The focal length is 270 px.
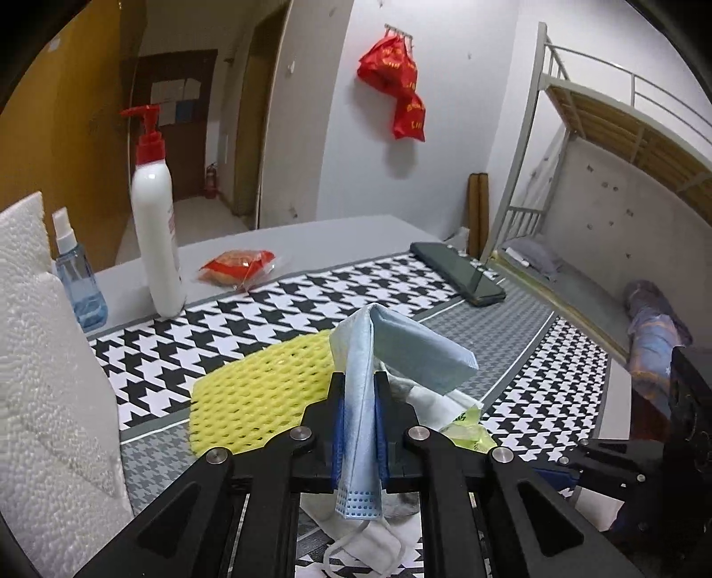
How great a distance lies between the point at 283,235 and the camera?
1.336 ft

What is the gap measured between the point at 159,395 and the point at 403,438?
0.608 feet

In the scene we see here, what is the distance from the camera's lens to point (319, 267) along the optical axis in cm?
34.5

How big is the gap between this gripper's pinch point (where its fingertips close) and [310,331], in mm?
127

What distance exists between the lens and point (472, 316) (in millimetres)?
314

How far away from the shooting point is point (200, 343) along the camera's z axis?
21.1 centimetres

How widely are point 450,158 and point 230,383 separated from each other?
198.8cm

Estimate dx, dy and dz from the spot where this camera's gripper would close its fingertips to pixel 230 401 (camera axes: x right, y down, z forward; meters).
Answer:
(-0.079, 0.023, 0.020)

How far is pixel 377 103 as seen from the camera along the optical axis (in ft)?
3.589

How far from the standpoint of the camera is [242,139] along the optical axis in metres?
2.040

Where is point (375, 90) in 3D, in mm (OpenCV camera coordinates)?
(84, -1087, 1041)

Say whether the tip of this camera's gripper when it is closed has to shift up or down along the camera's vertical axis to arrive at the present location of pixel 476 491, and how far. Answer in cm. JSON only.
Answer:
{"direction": "down", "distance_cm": 2.0}

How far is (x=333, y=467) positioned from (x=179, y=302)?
0.237 meters

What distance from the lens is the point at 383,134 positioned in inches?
48.73

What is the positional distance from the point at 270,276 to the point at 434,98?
1.651m

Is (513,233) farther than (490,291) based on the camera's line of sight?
Yes

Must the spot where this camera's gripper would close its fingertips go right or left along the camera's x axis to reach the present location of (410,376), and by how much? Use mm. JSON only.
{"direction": "right", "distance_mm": 29}

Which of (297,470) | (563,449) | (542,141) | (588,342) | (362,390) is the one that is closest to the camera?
(297,470)

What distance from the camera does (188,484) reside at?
0.051 meters

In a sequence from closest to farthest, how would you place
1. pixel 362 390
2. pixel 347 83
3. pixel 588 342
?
pixel 362 390 < pixel 588 342 < pixel 347 83

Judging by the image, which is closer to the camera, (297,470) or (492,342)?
(297,470)

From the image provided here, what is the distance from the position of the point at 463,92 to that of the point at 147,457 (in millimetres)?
2157

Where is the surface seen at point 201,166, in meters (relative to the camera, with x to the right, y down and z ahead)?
(-2.020, -1.851, 2.758)

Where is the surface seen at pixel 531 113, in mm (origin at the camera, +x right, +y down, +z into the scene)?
(802, -910, 828)

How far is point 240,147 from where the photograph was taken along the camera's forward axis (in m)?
2.079

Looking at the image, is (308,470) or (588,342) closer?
(308,470)

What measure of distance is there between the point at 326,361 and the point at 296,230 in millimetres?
317
